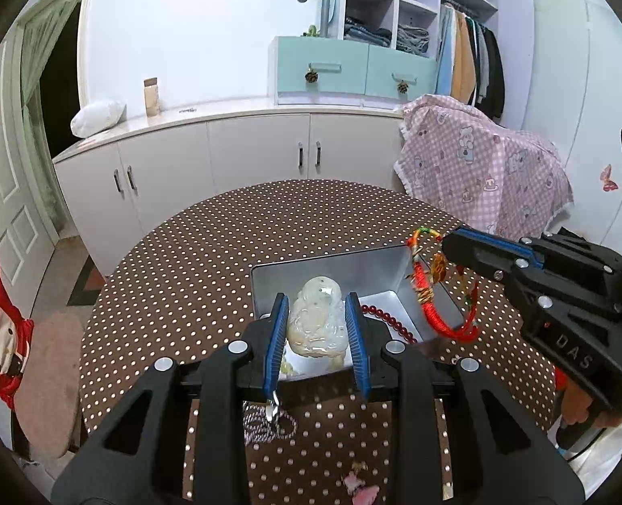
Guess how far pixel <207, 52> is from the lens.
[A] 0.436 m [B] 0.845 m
[B]
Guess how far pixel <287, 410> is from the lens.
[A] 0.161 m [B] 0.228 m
[A]
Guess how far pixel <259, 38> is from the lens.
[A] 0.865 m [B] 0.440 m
[A]
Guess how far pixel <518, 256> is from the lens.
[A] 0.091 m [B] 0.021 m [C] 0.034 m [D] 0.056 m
[A]
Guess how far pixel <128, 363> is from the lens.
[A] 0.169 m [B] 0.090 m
[A]
